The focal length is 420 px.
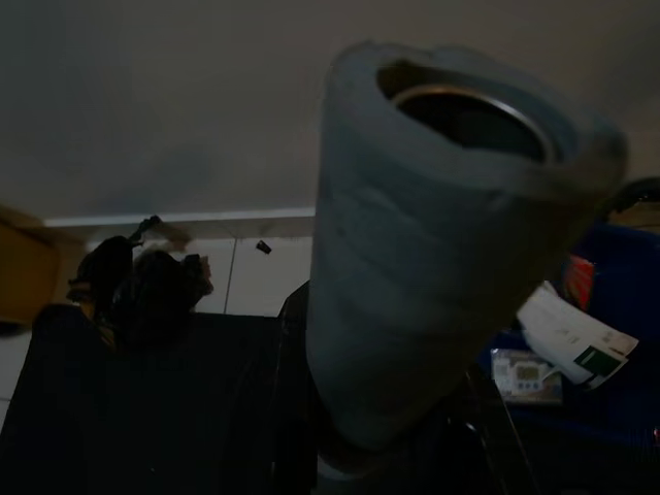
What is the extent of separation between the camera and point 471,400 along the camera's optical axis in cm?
6.5

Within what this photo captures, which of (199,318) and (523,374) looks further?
(199,318)

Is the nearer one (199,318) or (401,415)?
(401,415)

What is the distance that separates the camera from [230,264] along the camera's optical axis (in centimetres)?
72.6

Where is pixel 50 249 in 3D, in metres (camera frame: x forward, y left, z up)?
(0.819, 0.553, -0.005)

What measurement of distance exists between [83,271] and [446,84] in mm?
768

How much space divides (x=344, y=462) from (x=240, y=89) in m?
0.392

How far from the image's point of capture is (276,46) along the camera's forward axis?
0.353 metres

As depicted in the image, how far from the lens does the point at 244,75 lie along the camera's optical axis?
387mm

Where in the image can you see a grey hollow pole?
(432, 259)

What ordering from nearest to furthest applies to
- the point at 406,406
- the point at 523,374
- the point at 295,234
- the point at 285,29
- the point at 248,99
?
the point at 406,406 → the point at 285,29 → the point at 248,99 → the point at 523,374 → the point at 295,234

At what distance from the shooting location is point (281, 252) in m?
0.712

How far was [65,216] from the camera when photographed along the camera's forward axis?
74.8cm

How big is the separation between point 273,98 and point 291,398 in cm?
39.1

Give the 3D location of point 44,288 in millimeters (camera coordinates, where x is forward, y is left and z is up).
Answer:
(803, 552, -80)

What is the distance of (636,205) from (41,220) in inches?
37.55

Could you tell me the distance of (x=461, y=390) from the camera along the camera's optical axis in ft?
0.218

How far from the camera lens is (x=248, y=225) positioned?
27.10 inches
